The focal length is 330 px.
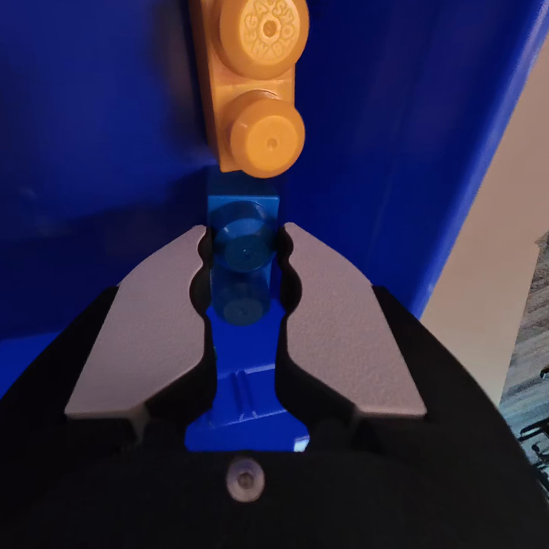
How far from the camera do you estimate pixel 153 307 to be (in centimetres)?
8.5

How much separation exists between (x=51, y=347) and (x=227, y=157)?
0.285 feet

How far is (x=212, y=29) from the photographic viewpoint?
0.10m

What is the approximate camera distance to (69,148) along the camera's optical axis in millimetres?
137

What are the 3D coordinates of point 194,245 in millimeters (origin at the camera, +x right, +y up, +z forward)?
(-28, 10, 109)

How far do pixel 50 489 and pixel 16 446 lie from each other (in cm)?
1.1

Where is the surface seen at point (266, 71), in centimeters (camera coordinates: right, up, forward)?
(-0.3, 6.2, 9.4)

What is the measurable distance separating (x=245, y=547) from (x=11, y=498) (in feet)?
0.12

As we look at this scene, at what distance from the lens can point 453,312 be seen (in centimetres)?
33.8

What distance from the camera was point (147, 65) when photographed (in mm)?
128

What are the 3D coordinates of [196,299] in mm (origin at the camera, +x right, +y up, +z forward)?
(-24, -7, 96)

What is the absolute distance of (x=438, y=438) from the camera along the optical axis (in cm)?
6.4

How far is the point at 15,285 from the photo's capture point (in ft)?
0.55

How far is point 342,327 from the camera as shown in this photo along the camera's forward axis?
0.08 m

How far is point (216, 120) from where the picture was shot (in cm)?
11.5
